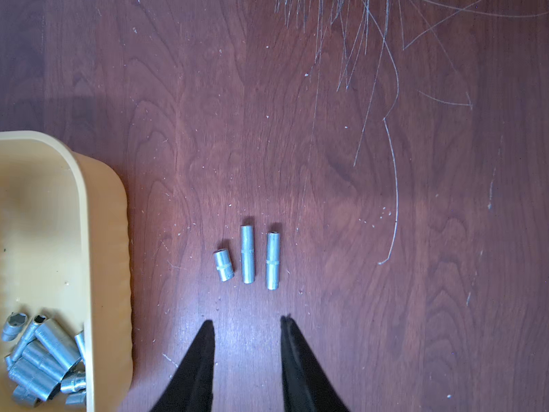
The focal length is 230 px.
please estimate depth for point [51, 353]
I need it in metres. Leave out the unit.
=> 0.196
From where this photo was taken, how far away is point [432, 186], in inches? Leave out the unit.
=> 7.9
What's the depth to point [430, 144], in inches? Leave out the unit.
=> 7.9
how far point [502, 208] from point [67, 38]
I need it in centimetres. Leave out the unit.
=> 41.8
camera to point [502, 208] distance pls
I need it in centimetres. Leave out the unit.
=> 19.9
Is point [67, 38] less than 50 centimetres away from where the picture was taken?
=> Yes
